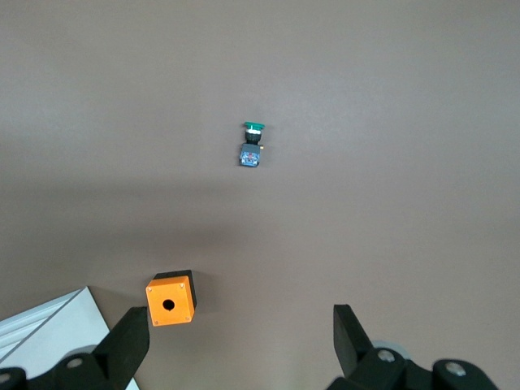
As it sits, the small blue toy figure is 0.026 m tall.
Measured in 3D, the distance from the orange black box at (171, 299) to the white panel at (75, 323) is 0.170 m.
